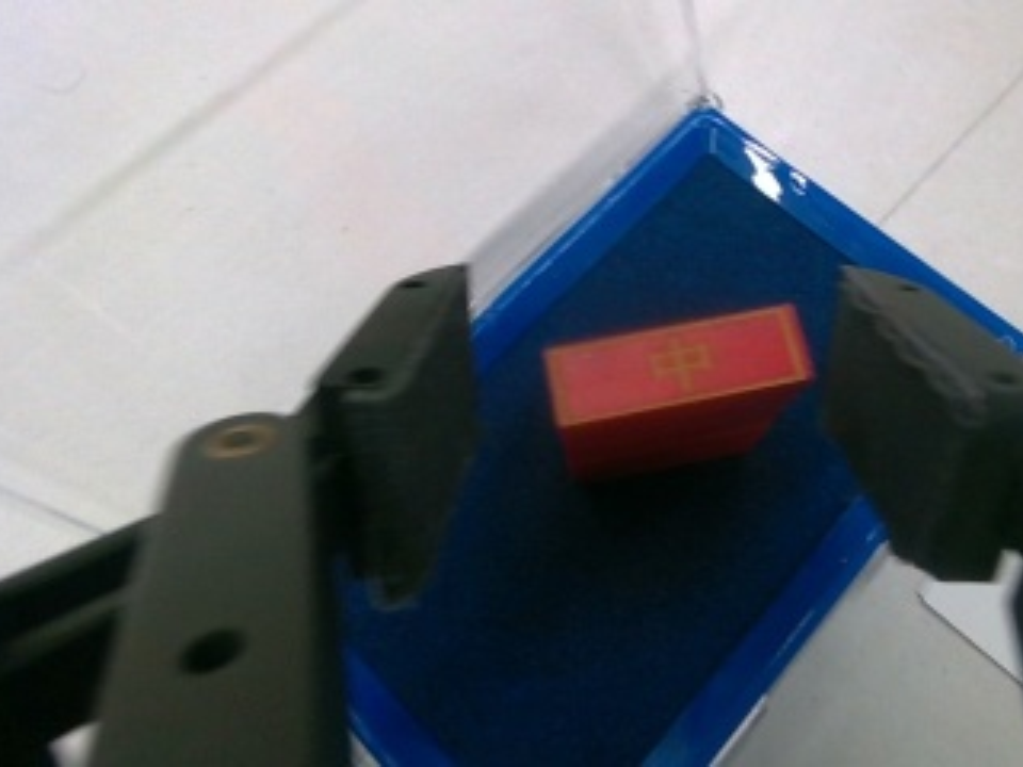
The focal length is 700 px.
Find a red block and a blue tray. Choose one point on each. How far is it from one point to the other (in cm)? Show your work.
Red block: at (679, 385), depth ≈ 8.9 cm
Blue tray: at (631, 640), depth ≈ 11.6 cm
Difference across the image ≈ 4.3 cm
Depth difference = 11.6 − 8.9 = 2.7 cm
Distance = √(difference across the image² + depth difference²) = √(4.3² + 2.7²) = 5.1 cm
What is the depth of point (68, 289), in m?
0.154
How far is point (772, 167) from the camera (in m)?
0.144
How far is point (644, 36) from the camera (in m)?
0.175
